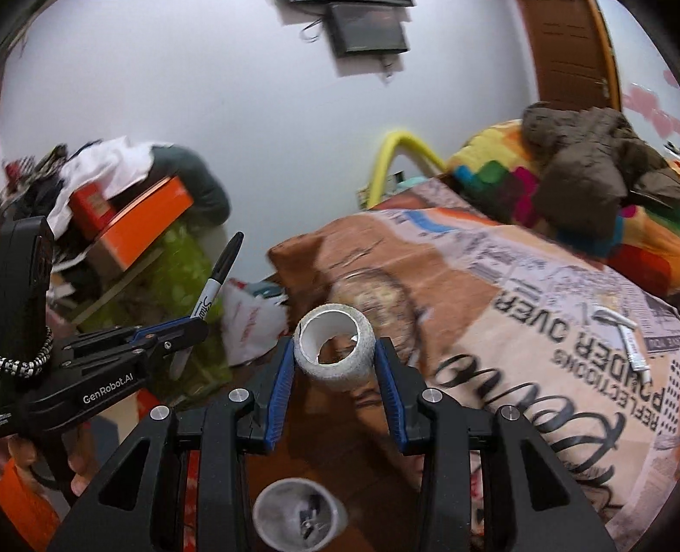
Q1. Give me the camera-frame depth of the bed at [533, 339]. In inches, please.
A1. 10.4

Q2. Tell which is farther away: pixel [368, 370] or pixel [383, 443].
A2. pixel [383, 443]

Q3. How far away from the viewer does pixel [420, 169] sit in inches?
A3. 55.6

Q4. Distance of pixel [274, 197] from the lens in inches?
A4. 43.4

